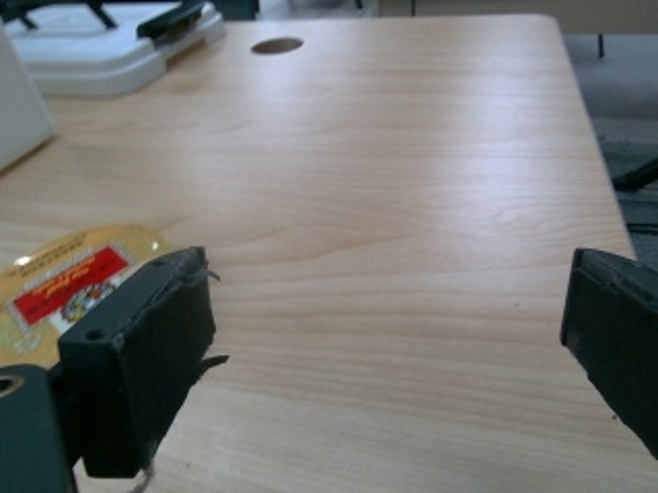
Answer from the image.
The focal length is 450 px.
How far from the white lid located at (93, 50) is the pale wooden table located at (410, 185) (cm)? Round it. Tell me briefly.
Approximately 31 centimeters.
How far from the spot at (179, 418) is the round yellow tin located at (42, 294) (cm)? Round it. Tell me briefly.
Approximately 7 centimeters.
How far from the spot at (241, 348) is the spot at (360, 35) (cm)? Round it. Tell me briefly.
Approximately 36 centimeters.
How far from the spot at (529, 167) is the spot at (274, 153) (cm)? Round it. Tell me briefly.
Approximately 14 centimeters.
